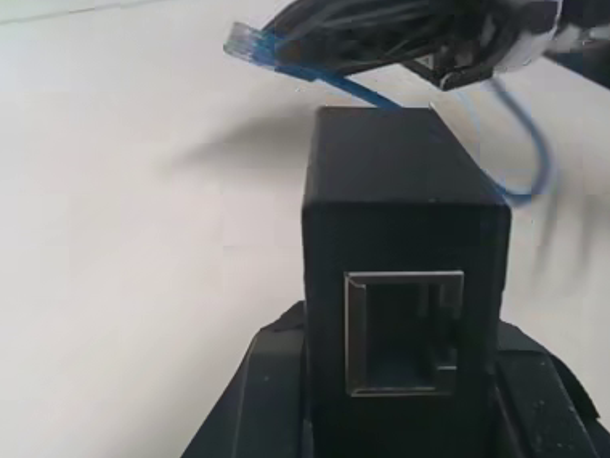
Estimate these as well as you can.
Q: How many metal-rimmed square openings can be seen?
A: One
Q: Which is the closer of the two, the spot at pixel (517,47) or the small black box seen at (405,290)?
A: small black box seen at (405,290)
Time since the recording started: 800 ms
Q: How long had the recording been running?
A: The recording had been running for 800 ms.
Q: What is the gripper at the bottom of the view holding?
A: A black block with a metal-rimmed socket
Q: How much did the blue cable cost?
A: Can't tell from the photo
Q: Depth reading at the spot at pixel (463,376), in cm? Leave out the unit.
A: 6.7
Q: Let me know whether the spot at pixel (596,421) is farther from the camera than 4 cm. (Y/N)
A: Y
